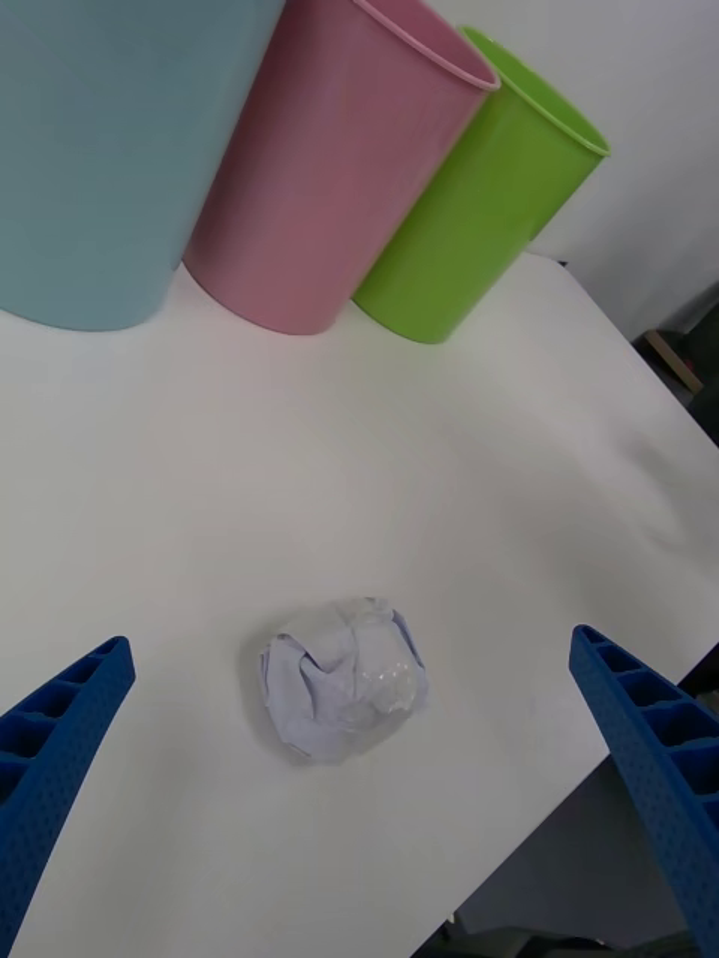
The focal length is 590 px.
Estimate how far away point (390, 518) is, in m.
0.425
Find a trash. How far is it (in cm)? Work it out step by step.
Location: (345, 680)
Opposite edges: (267, 710), (415, 647)
Span in pixels = √((415 − 267)² + (710 − 647)²) = 161 px
Physical span ≈ 7.6 cm
Distance from the camera = focal length × physical span / span in pixels = 590 × 7.6 / 161 = 27.9 cm
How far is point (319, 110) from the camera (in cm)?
35.8
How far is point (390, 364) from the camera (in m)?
0.547
